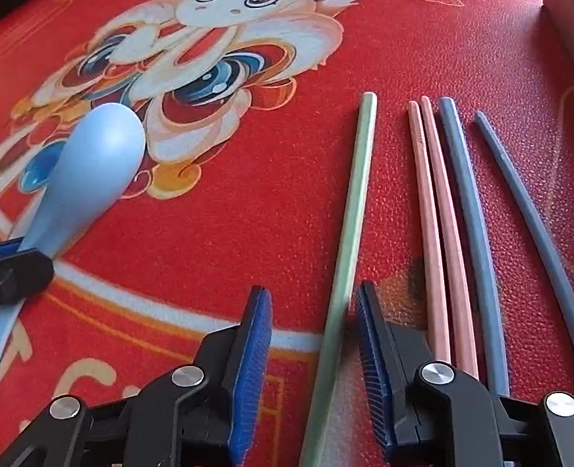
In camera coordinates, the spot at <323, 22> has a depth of 23.4 cm.
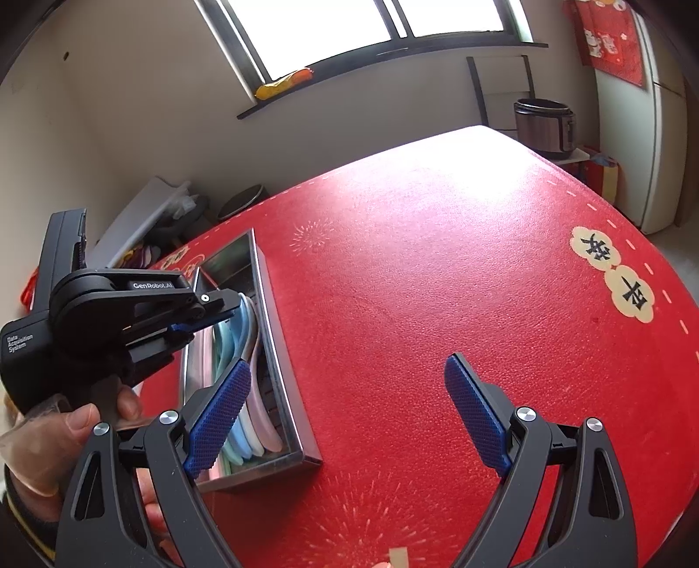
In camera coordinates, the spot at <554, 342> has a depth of 13.4 cm.
